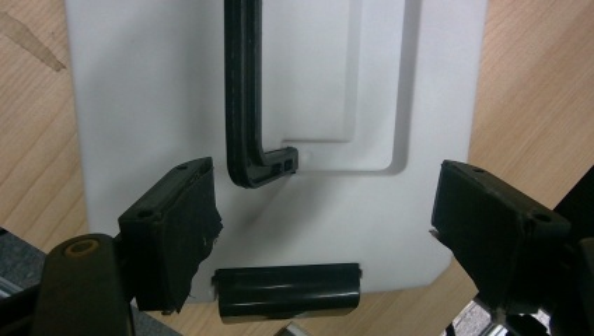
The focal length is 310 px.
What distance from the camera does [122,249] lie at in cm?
6.7

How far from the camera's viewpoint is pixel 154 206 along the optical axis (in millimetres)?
69

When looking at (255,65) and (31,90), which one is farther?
(31,90)

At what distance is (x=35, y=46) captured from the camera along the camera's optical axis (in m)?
0.138

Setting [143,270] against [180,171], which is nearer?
[143,270]

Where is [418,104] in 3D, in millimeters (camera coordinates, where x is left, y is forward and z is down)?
(-56, 141, -30)

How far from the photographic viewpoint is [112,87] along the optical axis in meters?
0.123

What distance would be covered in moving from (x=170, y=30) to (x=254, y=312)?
5.08 inches

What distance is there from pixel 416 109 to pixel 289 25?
0.069 m

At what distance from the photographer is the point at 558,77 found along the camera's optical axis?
0.175 meters

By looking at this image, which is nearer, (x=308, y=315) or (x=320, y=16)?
(x=320, y=16)

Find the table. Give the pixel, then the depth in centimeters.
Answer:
(538, 90), 17.4 centimeters

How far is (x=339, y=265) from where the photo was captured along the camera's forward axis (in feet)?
0.487

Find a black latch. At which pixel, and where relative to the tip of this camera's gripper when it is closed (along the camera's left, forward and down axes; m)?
(287, 290), offset (0.014, 0.029, 0.050)

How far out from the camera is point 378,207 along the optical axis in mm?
147

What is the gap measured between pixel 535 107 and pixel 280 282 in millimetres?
175

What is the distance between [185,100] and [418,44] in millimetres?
105

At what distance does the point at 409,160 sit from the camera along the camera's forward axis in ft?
0.475

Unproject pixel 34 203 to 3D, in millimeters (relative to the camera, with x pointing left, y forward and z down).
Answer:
(130, 149, 17)
